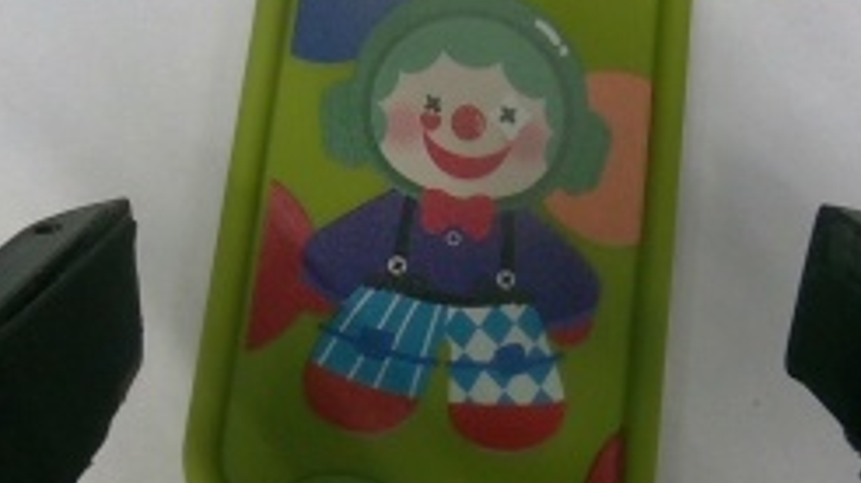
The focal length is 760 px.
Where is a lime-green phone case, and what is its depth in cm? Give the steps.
Position in the image: (428, 397)
Edge pixels: (234, 153), (674, 187)
Size in the image = sqrt((674 - 234)^2 + (187 - 153)^2) = 441 px
Physical size: about 7.4 cm
Depth = focal length * physical size / size in the image = 760 * 7.4 / 441 = 12.8 cm
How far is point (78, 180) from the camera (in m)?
0.14
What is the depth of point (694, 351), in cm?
13.5
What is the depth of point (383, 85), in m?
0.13
